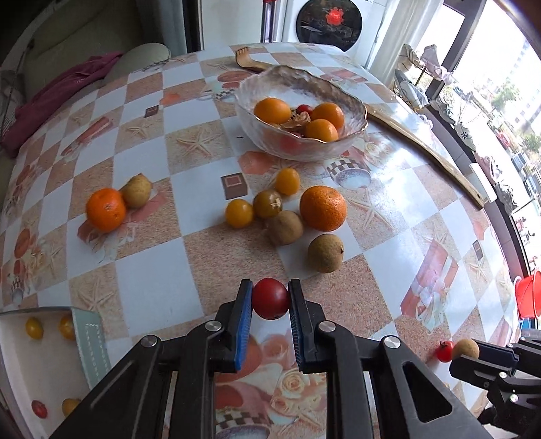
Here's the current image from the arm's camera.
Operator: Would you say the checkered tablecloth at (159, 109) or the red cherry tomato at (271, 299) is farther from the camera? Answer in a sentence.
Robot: When the checkered tablecloth at (159, 109) and the red cherry tomato at (271, 299) are compared by camera distance, the farther is the checkered tablecloth.
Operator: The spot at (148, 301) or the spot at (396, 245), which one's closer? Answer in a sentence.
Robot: Comparing the spot at (396, 245) and the spot at (148, 301), the smaller distance from the camera belongs to the spot at (148, 301).
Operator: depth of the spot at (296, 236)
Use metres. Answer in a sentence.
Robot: The estimated depth of the spot at (296, 236) from the camera is 0.145 metres.
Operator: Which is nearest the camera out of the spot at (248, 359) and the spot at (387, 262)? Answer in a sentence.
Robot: In the comparison between the spot at (248, 359) and the spot at (387, 262), the closer to the camera is the spot at (248, 359).
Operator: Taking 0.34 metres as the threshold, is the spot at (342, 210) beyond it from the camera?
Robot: No
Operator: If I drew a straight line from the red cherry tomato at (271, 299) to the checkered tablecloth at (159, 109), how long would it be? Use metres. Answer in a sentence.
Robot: As the crow flies, the red cherry tomato at (271, 299) to the checkered tablecloth at (159, 109) is 0.267 metres.
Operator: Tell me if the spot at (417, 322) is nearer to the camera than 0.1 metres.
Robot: No
